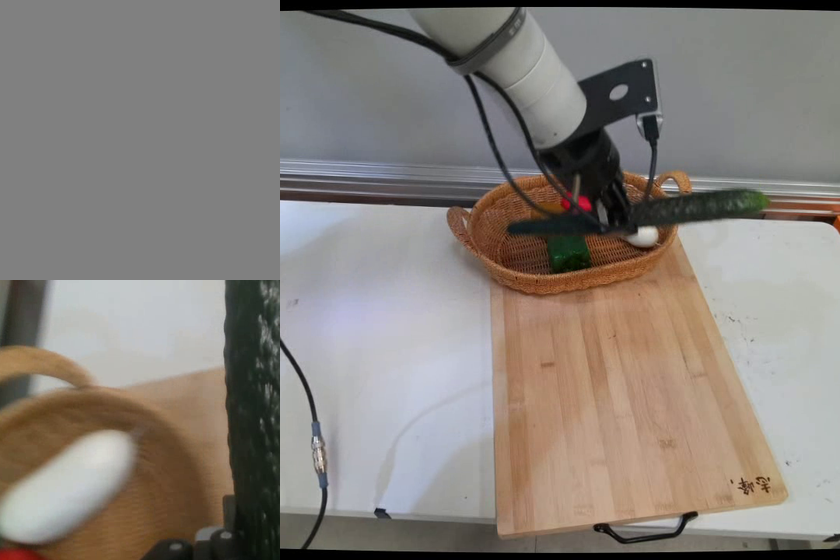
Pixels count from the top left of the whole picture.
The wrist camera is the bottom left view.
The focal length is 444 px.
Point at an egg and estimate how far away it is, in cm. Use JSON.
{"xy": [66, 487], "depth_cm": 36.7}
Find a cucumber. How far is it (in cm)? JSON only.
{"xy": [274, 423], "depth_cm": 14.2}
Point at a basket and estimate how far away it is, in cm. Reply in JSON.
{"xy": [155, 511], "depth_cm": 39.5}
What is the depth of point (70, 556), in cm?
39.9
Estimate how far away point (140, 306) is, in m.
0.478
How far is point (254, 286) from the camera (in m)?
0.138
